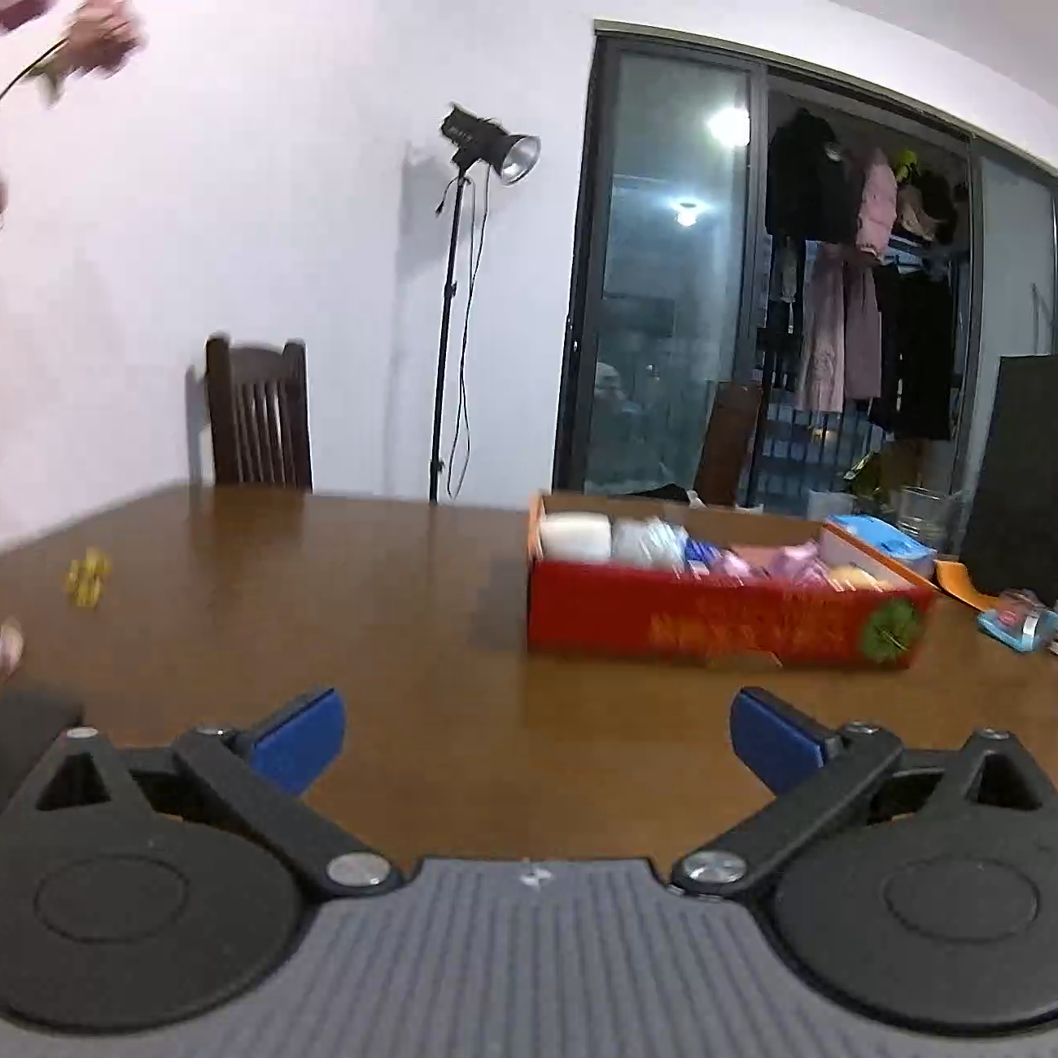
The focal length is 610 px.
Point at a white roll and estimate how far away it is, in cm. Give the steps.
Position in the image: (575, 538)
Endpoints: (537, 538), (611, 538)
Span in pixels = 611 - 537 = 74 px
Real span ~ 6.0 cm
Distance = focal length * real span / span in pixels = 610 * 6.0 / 74 = 49.5 cm
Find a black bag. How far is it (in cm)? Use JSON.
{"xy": [1055, 473], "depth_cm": 51.7}
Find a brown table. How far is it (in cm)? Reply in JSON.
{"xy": [380, 619], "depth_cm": 44.7}
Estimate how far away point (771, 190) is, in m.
2.309
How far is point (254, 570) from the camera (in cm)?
51.5
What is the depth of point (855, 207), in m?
2.195
